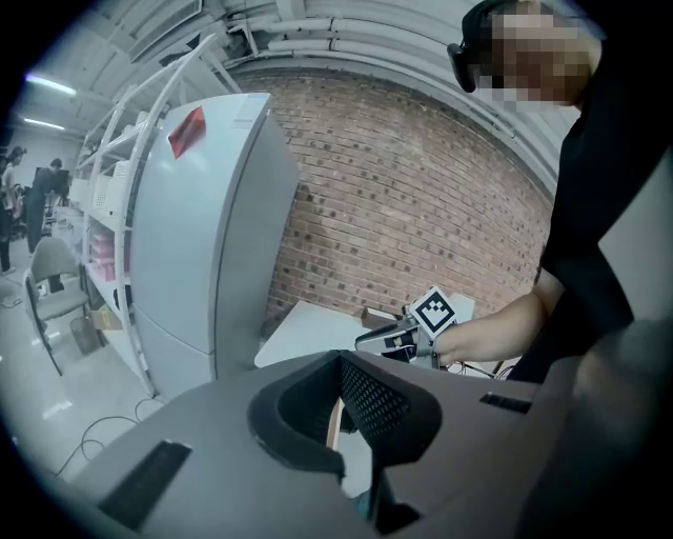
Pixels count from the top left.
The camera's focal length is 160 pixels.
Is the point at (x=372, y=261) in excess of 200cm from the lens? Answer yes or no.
no
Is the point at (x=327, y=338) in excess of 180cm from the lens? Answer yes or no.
no
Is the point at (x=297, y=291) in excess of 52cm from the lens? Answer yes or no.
yes
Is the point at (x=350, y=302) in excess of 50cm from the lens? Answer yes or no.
yes
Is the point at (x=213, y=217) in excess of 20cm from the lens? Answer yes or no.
yes
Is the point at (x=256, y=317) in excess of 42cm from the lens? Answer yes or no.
yes
